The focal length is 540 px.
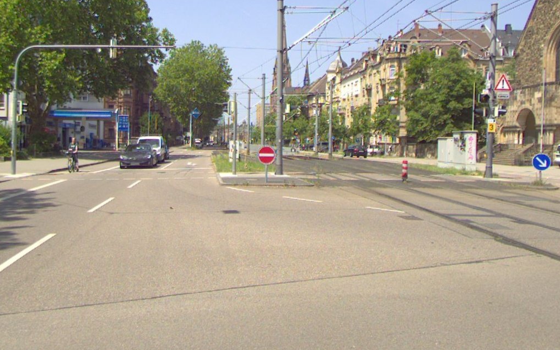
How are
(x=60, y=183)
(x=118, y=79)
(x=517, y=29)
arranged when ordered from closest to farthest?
1. (x=60, y=183)
2. (x=118, y=79)
3. (x=517, y=29)

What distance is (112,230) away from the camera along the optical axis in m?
8.93

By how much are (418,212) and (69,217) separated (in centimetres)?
720

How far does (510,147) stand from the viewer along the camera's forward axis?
174 ft

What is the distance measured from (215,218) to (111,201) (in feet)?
12.8

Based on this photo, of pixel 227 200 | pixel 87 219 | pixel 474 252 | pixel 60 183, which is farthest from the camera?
pixel 60 183

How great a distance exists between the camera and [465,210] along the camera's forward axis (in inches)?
488

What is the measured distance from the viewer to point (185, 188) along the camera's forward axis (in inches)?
633

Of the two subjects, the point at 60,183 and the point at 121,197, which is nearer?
the point at 121,197

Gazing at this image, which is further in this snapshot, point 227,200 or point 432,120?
point 432,120

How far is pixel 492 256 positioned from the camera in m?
7.69

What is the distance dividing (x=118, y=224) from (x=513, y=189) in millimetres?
13120

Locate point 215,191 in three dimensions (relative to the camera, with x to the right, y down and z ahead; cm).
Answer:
(-189, 46, 1567)

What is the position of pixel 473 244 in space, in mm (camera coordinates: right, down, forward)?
(2767, 956, 8443)

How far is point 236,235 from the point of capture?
28.5 ft

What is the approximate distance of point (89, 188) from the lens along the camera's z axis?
1597cm

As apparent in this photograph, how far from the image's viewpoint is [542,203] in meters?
14.2

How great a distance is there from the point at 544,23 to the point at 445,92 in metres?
11.7

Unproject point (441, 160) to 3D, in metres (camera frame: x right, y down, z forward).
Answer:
(9.24, -0.88, 33.37)

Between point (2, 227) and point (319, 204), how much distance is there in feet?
22.3

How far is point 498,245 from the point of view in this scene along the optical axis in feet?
27.9

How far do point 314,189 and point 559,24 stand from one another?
1843 inches

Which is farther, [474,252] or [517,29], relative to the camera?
[517,29]
